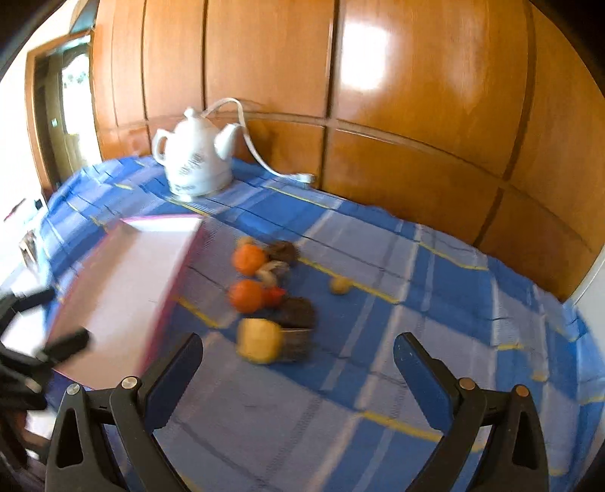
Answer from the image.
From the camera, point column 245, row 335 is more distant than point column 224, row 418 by 48 millimeters.
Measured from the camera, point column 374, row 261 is 348 millimeters away.
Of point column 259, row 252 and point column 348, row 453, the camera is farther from point column 259, row 252.
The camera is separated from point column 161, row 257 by 317 millimeters.
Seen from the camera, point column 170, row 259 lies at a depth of 315 millimeters.
